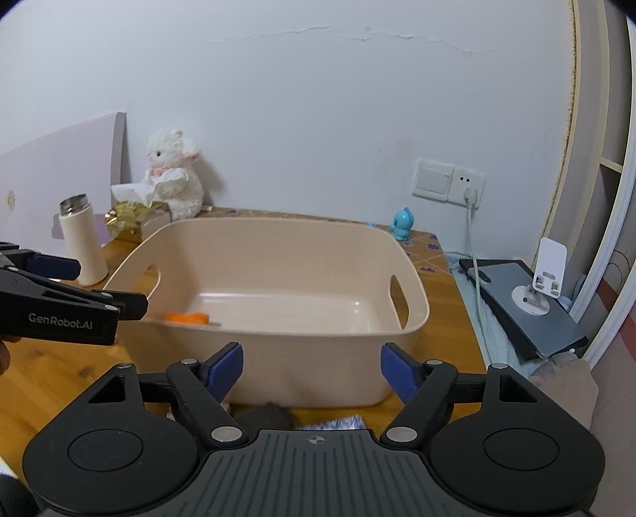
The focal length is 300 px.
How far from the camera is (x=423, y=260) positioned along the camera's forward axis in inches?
22.08

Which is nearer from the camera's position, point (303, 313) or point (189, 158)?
point (303, 313)

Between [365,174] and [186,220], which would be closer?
[186,220]

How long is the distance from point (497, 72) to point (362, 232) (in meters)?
0.53

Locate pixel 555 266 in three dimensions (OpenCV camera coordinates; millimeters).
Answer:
(467, -23, 445)

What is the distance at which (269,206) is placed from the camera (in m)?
0.72

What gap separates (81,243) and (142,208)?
196mm

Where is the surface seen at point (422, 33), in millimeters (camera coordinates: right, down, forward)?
(223, -523, 442)

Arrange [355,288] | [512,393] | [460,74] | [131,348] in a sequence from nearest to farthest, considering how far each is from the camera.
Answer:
[512,393], [131,348], [355,288], [460,74]

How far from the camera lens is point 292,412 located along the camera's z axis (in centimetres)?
27.0

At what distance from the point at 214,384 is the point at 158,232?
0.30 m

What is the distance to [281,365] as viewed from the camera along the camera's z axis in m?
0.22

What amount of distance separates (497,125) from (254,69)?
1.859 feet

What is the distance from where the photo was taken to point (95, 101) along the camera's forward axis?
1.917ft

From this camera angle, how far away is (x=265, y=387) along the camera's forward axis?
0.24 m

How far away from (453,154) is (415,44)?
26.8cm

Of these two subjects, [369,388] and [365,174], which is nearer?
[369,388]

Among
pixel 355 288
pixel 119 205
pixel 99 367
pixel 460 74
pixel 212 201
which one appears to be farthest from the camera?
pixel 212 201

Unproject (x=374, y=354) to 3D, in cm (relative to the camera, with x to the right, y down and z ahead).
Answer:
(4.3, 5.8, 22.0)

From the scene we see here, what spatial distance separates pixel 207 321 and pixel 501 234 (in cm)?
70.7

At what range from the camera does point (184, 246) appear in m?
0.38

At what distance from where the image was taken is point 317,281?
1.350ft

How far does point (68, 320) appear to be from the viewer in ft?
0.35
